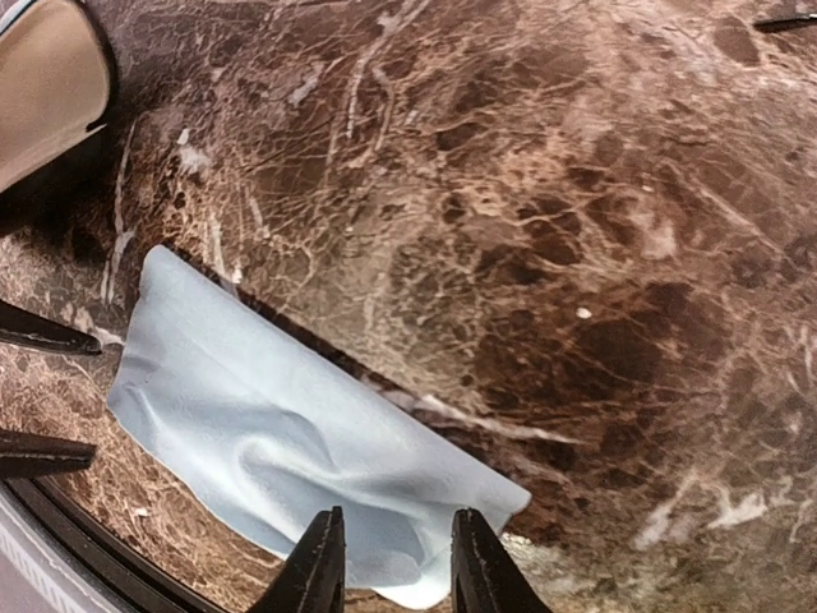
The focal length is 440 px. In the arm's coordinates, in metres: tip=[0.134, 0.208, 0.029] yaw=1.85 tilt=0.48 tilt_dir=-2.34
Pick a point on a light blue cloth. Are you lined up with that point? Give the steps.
Light blue cloth: pixel (268, 431)
Where the gripper would land: (417, 492)
Offset right in the image ≈ -0.045 m
Offset up in the image ≈ 0.014 m
Image right, in the arm's axes = (cos(yaw), sin(yaw)) = (cos(1.85), sin(1.85)) = (-0.276, 0.961)
Image up, in the arm's axes = (-sin(yaw), cos(yaw)) = (-0.961, -0.276)
Move = offset right · image right + offset up · image up = -0.045 · (-0.276, 0.961) + 0.014 · (-0.961, -0.276) = (-0.001, -0.047) m
Target = tip + move = (0.134, 0.208) + (-0.001, -0.047) = (0.133, 0.161) m
Length of the move = √((-0.001)² + (-0.047)²) = 0.047 m
Lined up (within 0.02 m)? 0.047 ≥ 0.02, so no
